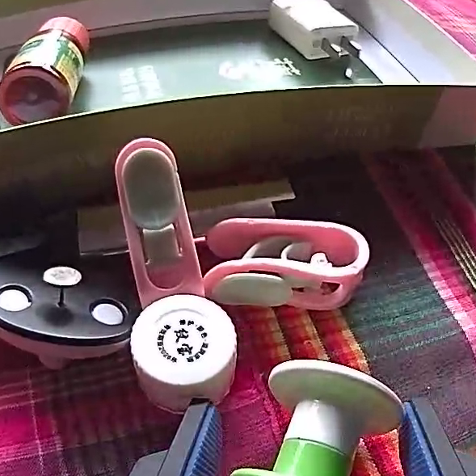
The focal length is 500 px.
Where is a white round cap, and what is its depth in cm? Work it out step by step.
Position in the image: (183, 338)
Edges: (134, 364), (235, 337)
Size in pixels = √((235 - 134)² + (364 - 337)²) = 105 px
Real size ≈ 2.6 cm
Distance from the camera = focal length × real size / size in pixels = 500 × 2.6 / 105 = 12.4 cm
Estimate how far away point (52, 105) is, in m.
0.167
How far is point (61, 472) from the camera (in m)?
0.111
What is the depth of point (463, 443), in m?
0.135
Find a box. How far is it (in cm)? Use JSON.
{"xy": [187, 64], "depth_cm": 22.2}
